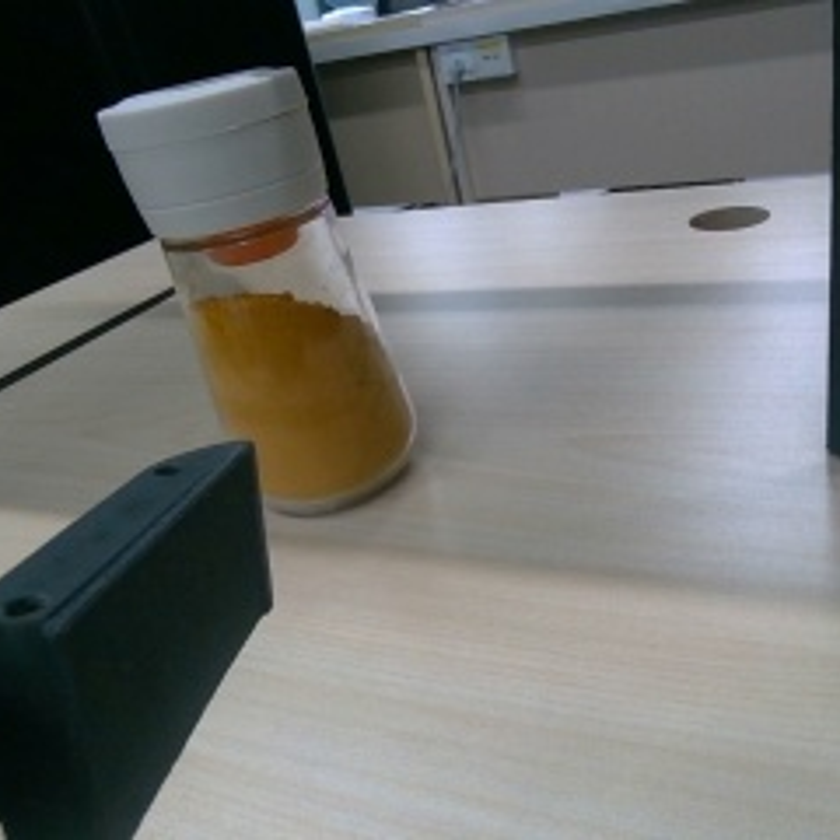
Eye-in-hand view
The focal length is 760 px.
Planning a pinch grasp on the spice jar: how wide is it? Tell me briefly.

The estimated width of the spice jar is 4.5 centimeters.

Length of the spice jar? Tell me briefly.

The longest visible dimension of the spice jar is 11.7 centimeters.

